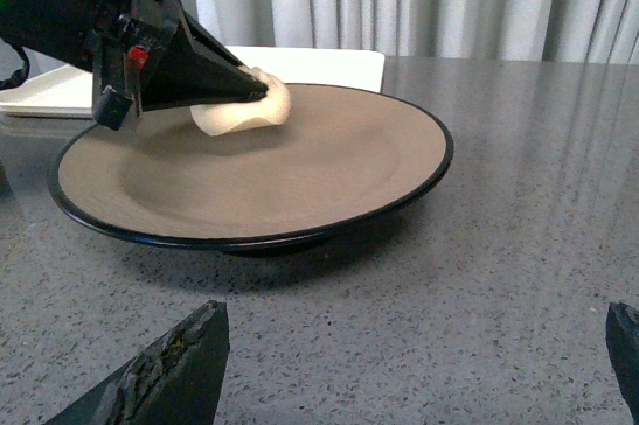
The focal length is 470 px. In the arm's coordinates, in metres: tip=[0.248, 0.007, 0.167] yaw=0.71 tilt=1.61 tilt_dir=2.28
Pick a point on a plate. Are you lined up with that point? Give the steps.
Plate: at (354, 153)
Spot straight below the gripper: below the image
Error right in the image: about -0.021 m
Error up in the image: about 0.218 m
Image right, in the arm's axes = (cos(yaw), sin(yaw)) = (cos(0.71), sin(0.71)) = (0.758, 0.652)
Image up, in the arm's axes = (-sin(yaw), cos(yaw)) = (-0.652, 0.758)
Move = error right * image right + error up * image up = -0.021 * (0.758, 0.652) + 0.218 * (-0.652, 0.758) = (-0.158, 0.152) m
Goal = tip + move = (0.248, 0.007) + (-0.158, 0.152) = (0.090, 0.159) m
Length of the move = sqrt((-0.158)^2 + 0.152^2) = 0.219 m
Lined up (within 0.02 m)? 0.219 >= 0.02, so no
